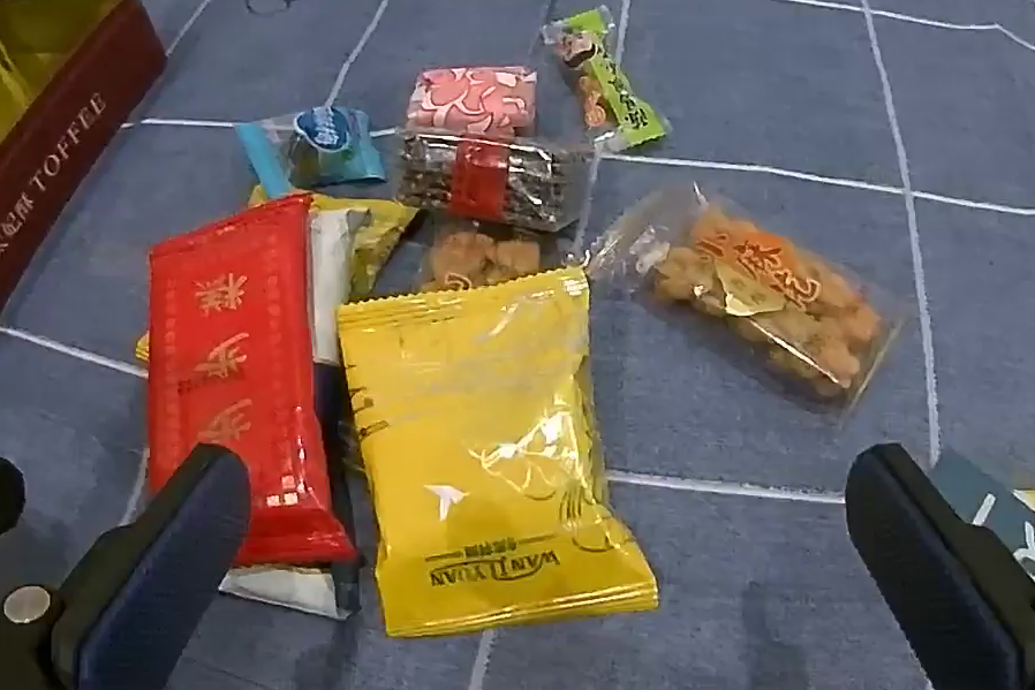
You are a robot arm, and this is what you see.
Distance of the green stick from the lens in inches? Tell me briefly.
=> Its depth is about 11.0 inches.
Distance of the red packet @ (235, 373) from the lens in inches? Tell me briefly.
=> Its depth is about 7.0 inches.
Distance of the open dark-red toffee tin from the lens in inches? Tell me briefly.
=> Its depth is about 10.0 inches.
Distance of the yellow packet @ (495, 454) from the lens in inches? Tell me briefly.
=> Its depth is about 6.9 inches.
Distance of the blue candy @ (316, 143) from the lens in inches? Tell me briefly.
=> Its depth is about 10.2 inches.
Distance of the pink candy @ (471, 103) from the lens in inches? Tell me briefly.
=> Its depth is about 10.3 inches.
What's the actual width across the yellow packet @ (495, 454) in inches? Tell me briefly.
=> Somewhere near 2.4 inches.
Estimate how far the pink candy @ (471, 103) lies from the blue candy @ (316, 143) in the physical scene. I need it in inches. Tell me briefly.
=> 2.4 inches
